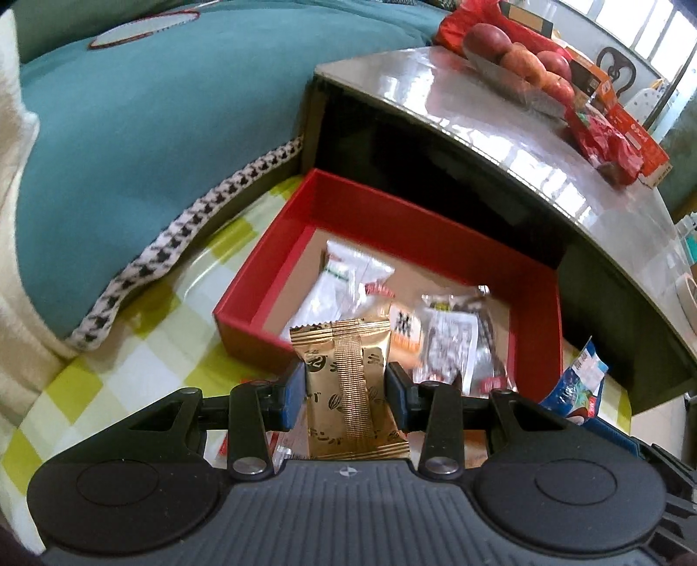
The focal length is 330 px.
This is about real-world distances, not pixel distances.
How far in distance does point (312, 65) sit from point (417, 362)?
31.8 cm

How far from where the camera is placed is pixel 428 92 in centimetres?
30.4

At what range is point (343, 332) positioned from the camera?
0.146 m

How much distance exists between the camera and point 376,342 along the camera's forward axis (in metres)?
0.144

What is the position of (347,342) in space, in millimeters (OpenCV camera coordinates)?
(0, 21, 144)

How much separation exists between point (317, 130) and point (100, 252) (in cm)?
27.1

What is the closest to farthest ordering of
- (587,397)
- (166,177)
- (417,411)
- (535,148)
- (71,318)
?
(417,411)
(587,397)
(71,318)
(166,177)
(535,148)

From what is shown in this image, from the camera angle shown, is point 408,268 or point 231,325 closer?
point 231,325

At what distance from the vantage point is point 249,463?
61 millimetres

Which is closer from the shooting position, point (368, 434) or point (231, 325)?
point (368, 434)

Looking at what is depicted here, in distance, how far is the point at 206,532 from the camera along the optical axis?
0.134ft

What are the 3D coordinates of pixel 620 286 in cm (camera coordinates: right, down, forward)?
(27.8, -0.9, 24.4)

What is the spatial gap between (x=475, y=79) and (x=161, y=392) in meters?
0.585

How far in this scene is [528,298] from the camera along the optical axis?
0.324 meters

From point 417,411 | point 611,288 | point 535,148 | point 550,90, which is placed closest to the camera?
point 417,411

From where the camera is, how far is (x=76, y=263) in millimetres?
162

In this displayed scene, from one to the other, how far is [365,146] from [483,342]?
24.0 centimetres

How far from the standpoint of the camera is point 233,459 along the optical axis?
62 mm

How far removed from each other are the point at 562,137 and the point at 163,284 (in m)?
0.563

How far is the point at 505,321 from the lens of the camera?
331 millimetres

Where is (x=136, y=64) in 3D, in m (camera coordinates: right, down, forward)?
(-0.224, -0.245, 0.226)

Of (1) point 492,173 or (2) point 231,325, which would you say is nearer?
(2) point 231,325

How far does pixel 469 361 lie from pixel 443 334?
1.39 inches
